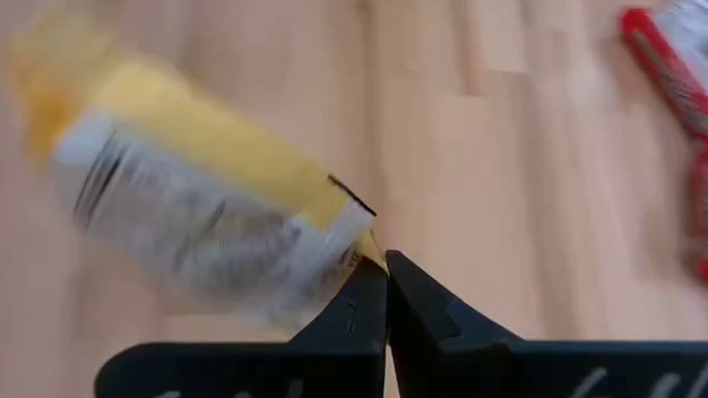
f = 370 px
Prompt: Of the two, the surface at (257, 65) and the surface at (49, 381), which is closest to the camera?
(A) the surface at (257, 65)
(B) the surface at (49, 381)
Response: (B) the surface at (49, 381)

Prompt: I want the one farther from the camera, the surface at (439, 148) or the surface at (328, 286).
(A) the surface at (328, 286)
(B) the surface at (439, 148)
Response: (B) the surface at (439, 148)

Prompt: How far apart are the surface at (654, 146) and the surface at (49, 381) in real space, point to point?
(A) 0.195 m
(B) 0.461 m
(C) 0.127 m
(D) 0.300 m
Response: (B) 0.461 m

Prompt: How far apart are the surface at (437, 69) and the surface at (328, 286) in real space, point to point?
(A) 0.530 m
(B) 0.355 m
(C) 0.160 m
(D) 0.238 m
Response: (D) 0.238 m

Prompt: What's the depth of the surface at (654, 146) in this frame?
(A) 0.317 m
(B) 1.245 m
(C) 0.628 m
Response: (A) 0.317 m

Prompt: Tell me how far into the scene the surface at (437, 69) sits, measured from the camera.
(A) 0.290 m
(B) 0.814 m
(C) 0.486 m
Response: (A) 0.290 m

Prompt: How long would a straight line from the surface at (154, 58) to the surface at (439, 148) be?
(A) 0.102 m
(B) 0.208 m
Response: (B) 0.208 m

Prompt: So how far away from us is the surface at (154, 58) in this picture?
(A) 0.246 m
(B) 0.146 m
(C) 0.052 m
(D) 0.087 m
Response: (A) 0.246 m

